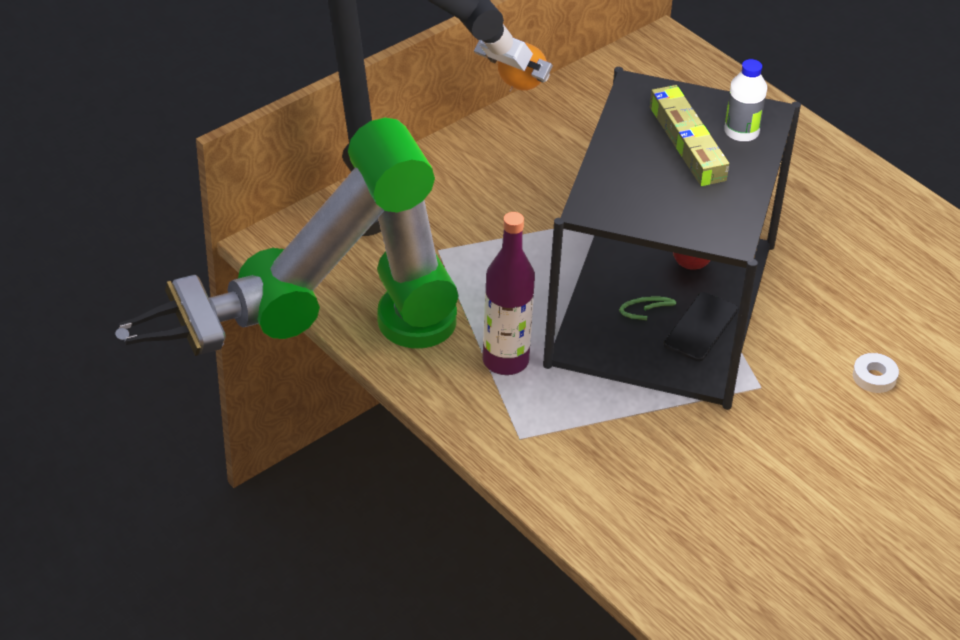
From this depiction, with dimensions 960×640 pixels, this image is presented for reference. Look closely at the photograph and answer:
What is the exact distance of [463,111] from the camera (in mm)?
3548

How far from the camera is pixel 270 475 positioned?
3761mm

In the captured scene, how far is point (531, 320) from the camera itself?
119.64 inches

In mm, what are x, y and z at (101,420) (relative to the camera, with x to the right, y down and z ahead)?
(-756, 201, 3850)

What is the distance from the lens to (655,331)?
314.9cm

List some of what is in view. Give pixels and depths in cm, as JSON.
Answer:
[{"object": "bottle", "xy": [746, 103], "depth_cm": 298.5}]

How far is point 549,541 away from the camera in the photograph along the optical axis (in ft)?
9.354

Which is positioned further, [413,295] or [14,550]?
[14,550]

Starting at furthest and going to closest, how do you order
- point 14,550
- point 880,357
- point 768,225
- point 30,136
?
1. point 30,136
2. point 14,550
3. point 768,225
4. point 880,357

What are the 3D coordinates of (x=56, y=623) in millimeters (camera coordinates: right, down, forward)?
(-767, 550, 3494)

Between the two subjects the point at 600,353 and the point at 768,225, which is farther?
the point at 768,225

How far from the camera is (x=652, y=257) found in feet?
10.751

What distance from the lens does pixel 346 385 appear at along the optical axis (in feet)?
12.447

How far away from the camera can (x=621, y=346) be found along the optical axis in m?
3.122

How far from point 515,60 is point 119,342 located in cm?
126.1

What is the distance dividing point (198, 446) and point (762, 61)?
181.2cm

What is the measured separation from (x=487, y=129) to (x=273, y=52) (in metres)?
1.341

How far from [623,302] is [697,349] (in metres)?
0.161
